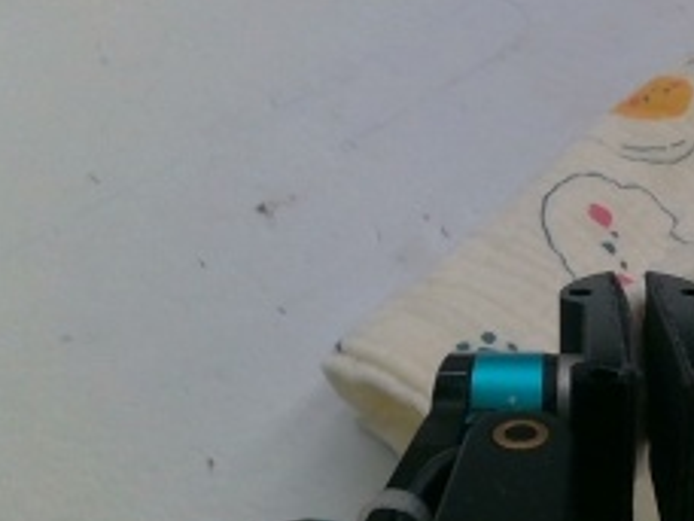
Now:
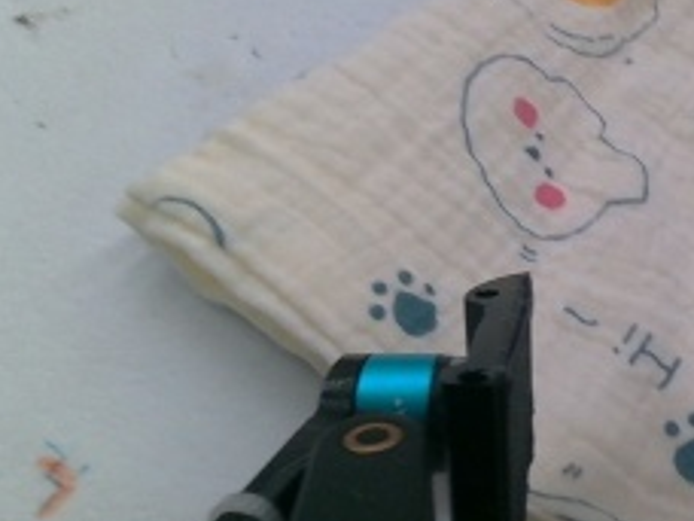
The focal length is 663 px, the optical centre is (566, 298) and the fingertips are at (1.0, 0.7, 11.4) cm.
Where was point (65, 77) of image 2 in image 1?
[297, 263]
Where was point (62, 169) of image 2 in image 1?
[300, 352]
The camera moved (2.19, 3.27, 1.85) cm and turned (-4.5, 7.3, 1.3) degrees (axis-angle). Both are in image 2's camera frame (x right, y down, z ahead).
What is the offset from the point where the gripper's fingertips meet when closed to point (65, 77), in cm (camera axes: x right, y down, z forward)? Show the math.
In image 1: (297, 263)
Lens distortion: small
With the camera's turn undone = (297, 263) rotated by (4.5, -7.3, -1.3) degrees = (189, 214)
Parallax in y = 214 - 77 = 137 px
Pixels from centre = 214 - 298 = -84 px
Depth = (focal length * move down - pixels from centre * move ahead) / parallax = (663 * 3.27 - (-84) * 1.85) / 137 = (2168.01 - (-155.4)) / 137 = 2323.41 / 137 = 17.0 cm
Right of the camera = (x - centre x) * depth / focal length = (65 - 566) * 17.0 / 663 = -12.8 cm
Down from the camera = (y - centre y) * depth / focal length = (77 - 298) * 17.0 / 663 = -5.7 cm
Offset = (right, down, depth) - fingertips = (-12.8, -5.7, 17.0) - (1.0, 0.7, 11.4) = (-13.8, -6.4, 5.6) cm
If I closed now, would that point be between the fingertips? no
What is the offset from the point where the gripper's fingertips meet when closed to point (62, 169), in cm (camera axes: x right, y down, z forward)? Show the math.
In image 1: (300, 352)
Lens distortion: small
With the camera's turn undone = (300, 352) rotated by (4.5, -7.3, -1.3) degrees = (198, 309)
Parallax in y = 309 - 169 = 140 px
Pixels from centre = 309 - 298 = 11 px
Depth = (focal length * move down - pixels from centre * move ahead) / parallax = (663 * 3.27 - 11 * 1.85) / 140 = (2168.01 - 20.35) / 140 = 2147.66 / 140 = 15.3 cm
Right of the camera ≈ -11.8 cm
Down from the camera ≈ -3.1 cm
Offset = (right, down, depth) - fingertips = (-11.8, -3.1, 15.3) - (1.0, 0.7, 11.4) = (-12.8, -3.8, 3.9) cm
If I closed now, would that point be between the fingertips? no
